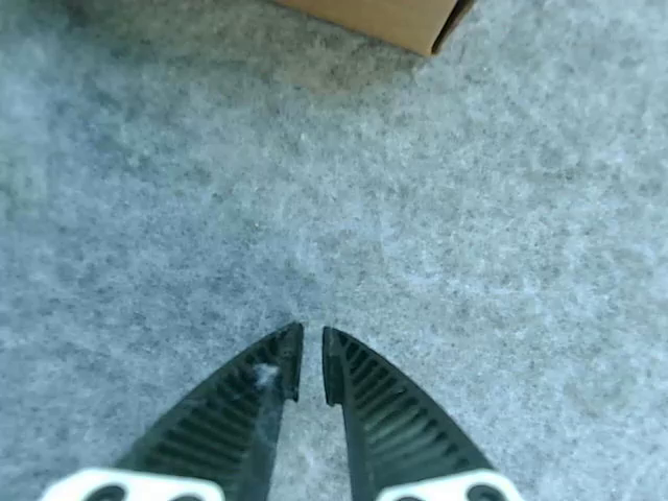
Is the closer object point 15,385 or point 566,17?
point 15,385

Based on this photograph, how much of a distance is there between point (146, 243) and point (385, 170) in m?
0.071

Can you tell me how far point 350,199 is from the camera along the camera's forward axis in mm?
137

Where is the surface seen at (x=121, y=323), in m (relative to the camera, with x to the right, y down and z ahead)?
(-0.061, 0.019, 0.127)

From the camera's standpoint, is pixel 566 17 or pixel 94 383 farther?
pixel 566 17

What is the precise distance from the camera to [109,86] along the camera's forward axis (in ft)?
0.439

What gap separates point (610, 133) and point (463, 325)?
0.253 ft

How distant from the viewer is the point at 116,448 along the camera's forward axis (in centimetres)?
12.4

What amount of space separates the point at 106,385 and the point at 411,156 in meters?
0.106

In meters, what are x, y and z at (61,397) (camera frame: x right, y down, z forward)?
(-0.075, 0.038, 0.123)

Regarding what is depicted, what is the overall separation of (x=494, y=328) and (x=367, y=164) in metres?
0.061

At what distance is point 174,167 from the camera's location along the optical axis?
133 millimetres

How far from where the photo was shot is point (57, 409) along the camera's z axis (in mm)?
123

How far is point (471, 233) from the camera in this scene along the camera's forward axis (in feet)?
0.463

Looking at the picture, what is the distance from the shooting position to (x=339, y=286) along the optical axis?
135 millimetres

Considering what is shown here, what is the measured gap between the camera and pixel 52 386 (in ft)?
0.405

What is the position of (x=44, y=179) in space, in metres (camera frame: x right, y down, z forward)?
(-0.083, -0.020, 0.129)

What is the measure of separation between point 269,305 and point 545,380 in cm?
8.4

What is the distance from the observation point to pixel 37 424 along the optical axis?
122mm

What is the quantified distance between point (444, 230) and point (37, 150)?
0.383ft
